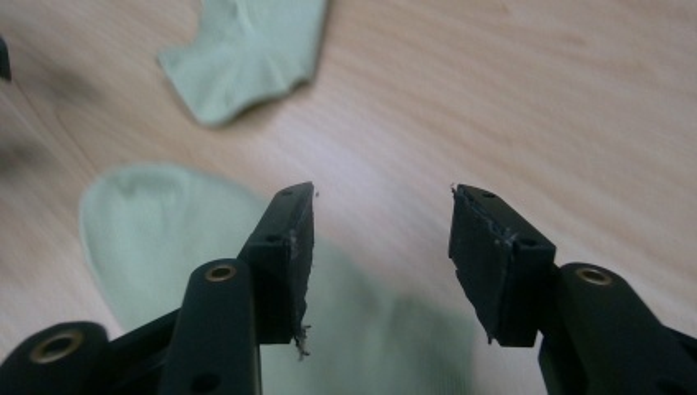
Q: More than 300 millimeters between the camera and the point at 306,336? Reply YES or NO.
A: NO
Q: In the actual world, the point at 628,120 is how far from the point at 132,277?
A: 255 millimeters
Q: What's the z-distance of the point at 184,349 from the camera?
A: 51 millimeters
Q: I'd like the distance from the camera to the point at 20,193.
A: 171 millimeters
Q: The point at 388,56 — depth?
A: 210 millimeters
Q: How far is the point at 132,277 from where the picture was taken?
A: 150 millimeters
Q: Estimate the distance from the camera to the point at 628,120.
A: 188 millimeters
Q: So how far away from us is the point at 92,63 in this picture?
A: 212 millimeters
